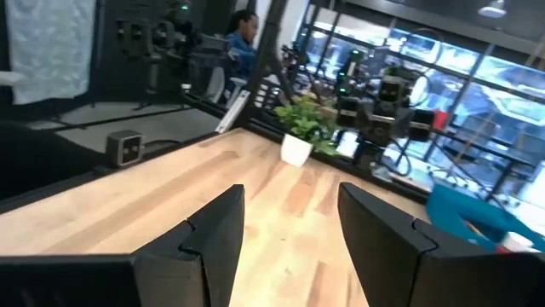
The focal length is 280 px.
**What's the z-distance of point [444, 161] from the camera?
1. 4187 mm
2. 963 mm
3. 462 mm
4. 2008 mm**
1

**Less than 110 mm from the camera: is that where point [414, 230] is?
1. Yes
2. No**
1

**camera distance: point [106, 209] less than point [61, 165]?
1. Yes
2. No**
1

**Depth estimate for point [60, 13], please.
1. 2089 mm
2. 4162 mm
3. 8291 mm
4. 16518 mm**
1

